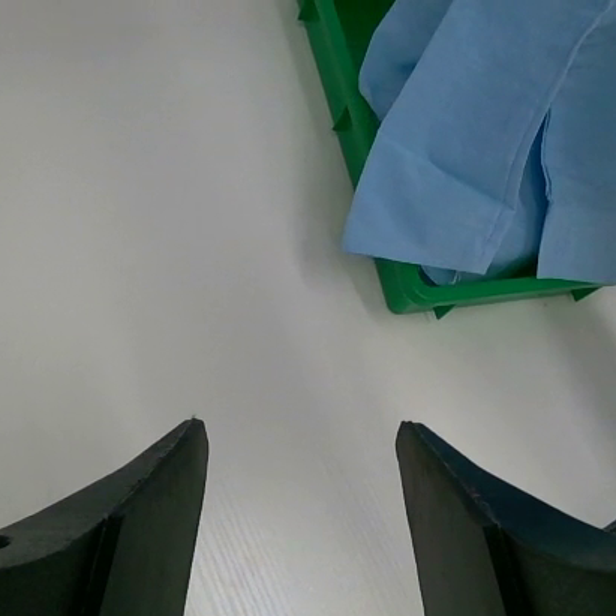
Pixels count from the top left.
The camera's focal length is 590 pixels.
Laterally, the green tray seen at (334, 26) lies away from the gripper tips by 0.7 in to the right.
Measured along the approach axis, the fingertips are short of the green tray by 17.2 in.
